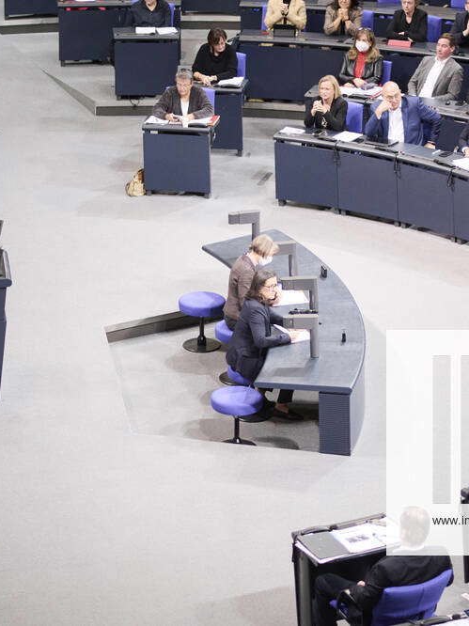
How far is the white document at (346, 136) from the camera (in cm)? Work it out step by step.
Opposite edges: (334, 134), (361, 139)
True size ≈ 29.8 cm
Size in pixels = √((361 - 334)² + (139 - 134)²) = 27 px
Focal length ≈ 1200 px
Depth = focal length × true size / size in pixels = 1200 × 29.8 / 27 = 1324.4 cm
